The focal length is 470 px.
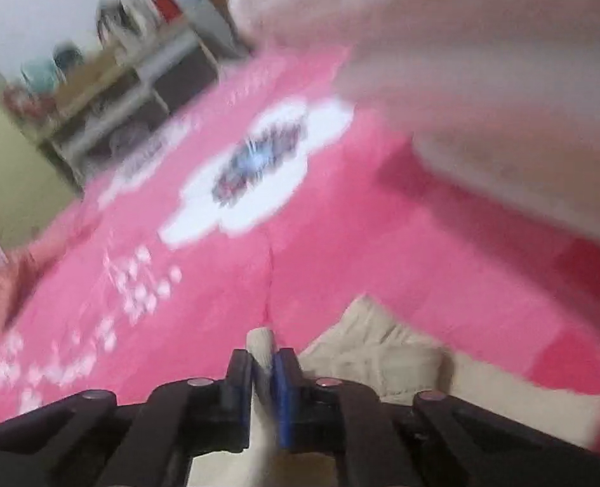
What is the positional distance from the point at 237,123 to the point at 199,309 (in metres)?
0.392

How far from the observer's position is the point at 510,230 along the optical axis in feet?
0.756

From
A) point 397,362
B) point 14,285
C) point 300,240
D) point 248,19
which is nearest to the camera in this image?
point 397,362

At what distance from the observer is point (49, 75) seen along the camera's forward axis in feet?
6.104

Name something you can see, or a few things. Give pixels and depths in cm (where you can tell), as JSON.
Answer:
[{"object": "pale sleeve", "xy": [503, 16]}, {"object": "beige garment", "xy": [376, 359], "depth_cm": 19.6}]

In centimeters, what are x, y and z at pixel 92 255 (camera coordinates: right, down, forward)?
(-27.3, 1.6, 58.3)

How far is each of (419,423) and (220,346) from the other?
0.719 feet

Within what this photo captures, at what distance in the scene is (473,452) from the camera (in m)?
0.063

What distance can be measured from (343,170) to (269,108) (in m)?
0.287

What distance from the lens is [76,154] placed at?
1835 millimetres

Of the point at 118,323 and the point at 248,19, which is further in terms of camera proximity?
the point at 118,323

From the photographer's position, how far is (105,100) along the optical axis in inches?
71.33

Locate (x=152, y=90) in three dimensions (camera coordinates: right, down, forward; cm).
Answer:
(-61.4, -64.8, 185.8)

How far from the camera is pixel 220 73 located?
1.918m

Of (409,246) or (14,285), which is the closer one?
(409,246)

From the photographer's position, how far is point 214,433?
92 millimetres

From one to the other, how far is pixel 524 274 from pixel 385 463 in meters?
0.170

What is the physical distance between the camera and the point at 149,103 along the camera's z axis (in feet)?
6.099
